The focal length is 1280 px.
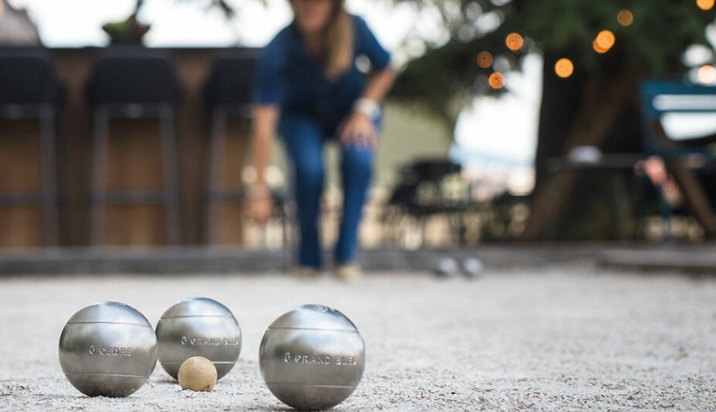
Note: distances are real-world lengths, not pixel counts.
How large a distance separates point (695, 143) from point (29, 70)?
6658 mm

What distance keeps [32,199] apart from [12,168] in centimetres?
29

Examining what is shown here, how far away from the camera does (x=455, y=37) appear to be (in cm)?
1070

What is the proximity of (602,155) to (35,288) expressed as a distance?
5.45 metres

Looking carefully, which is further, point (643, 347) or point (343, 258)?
point (343, 258)

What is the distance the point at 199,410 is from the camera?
2308 millimetres

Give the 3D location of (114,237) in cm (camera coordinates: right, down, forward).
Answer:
(-175, 22, 926)

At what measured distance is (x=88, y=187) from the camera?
9.16m

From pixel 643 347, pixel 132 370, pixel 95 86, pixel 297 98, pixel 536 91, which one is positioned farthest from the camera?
pixel 536 91

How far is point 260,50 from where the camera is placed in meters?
8.84

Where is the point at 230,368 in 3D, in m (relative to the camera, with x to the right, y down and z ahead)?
(-0.28, 0.35, 2.80)

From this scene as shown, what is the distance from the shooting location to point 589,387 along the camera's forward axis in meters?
2.57

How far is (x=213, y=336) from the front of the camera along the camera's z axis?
2.70 metres

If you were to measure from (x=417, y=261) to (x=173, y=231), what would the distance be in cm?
182

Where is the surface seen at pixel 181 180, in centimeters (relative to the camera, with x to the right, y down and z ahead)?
(-127, -19, 923)

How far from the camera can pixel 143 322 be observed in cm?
255

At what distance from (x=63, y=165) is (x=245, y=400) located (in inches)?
273

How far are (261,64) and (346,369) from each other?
4360 mm

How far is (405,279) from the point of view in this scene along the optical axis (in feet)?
23.1

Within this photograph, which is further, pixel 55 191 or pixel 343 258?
pixel 55 191

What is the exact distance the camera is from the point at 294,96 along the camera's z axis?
6.56 meters

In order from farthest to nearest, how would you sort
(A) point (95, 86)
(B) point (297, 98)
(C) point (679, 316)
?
(A) point (95, 86)
(B) point (297, 98)
(C) point (679, 316)

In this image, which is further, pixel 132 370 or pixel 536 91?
pixel 536 91
